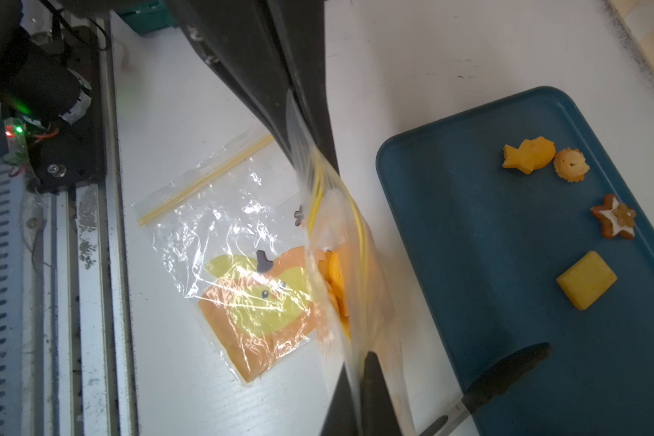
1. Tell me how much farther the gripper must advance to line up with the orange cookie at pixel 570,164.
24.0 cm
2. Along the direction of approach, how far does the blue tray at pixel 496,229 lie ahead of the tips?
19.2 cm
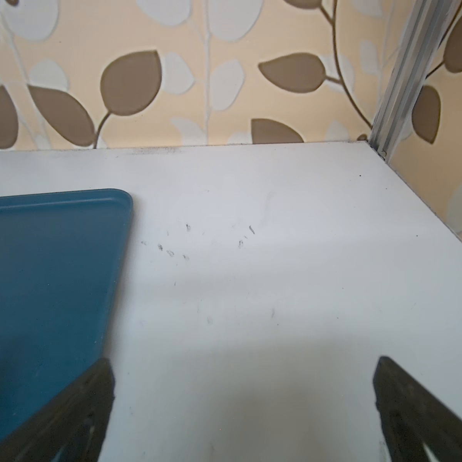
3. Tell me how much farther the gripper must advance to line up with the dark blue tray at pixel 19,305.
10.1 cm
